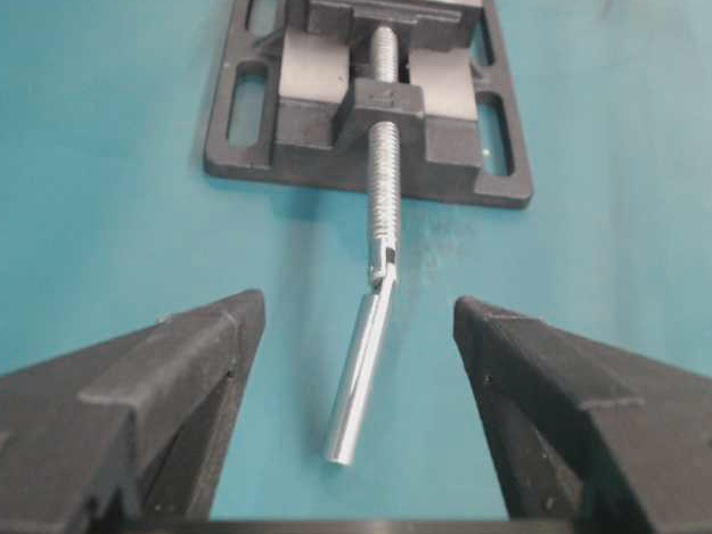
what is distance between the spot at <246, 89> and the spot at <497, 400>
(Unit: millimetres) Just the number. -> 295
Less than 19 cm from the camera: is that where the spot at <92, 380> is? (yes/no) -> Yes.
